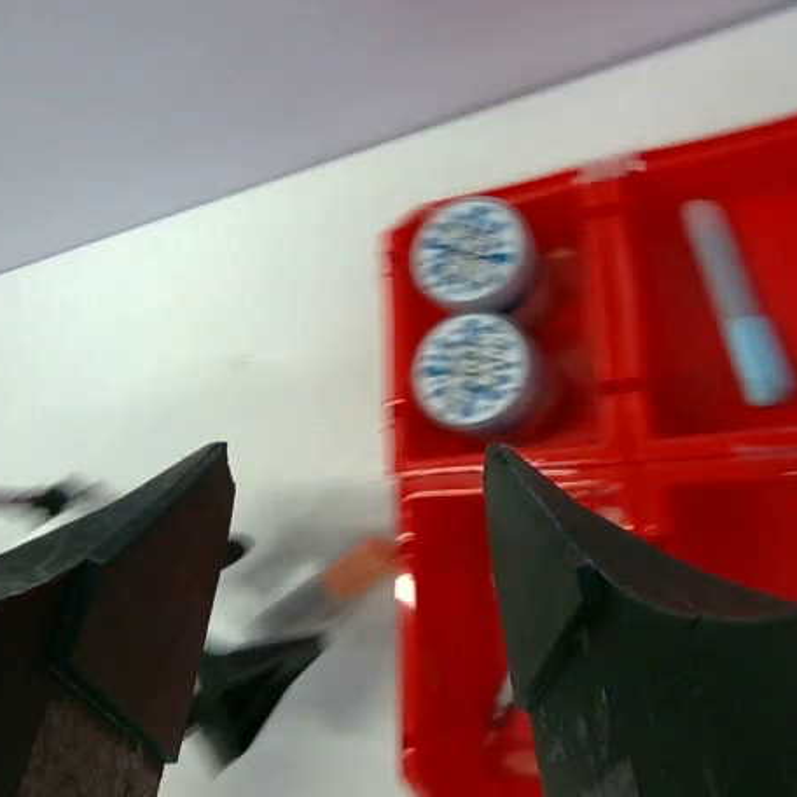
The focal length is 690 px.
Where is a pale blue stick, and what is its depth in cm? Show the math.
Position in the image: (733, 303)
Edge pixels: (699, 201), (776, 402)
Size in pixels = √((776 - 699)² + (402 - 201)²) = 215 px
Actual size ≈ 11.9 cm
Depth = focal length × actual size / size in pixels = 690 × 11.9 / 215 = 38.2 cm
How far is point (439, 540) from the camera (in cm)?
36.0
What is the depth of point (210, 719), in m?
0.33
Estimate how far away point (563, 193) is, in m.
0.38
